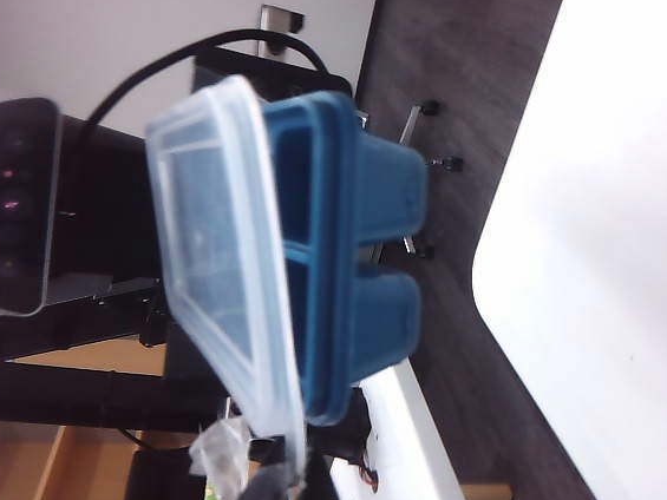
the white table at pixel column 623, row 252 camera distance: 33.1cm.
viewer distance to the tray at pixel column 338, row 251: 10.2cm.
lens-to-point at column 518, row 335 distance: 43.4cm.
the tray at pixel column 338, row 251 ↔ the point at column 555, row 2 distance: 158.5cm.
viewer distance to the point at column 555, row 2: 141.5cm.
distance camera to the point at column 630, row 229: 32.7cm.
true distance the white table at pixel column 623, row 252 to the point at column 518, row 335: 12.7cm.
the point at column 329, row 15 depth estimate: 267.7cm.
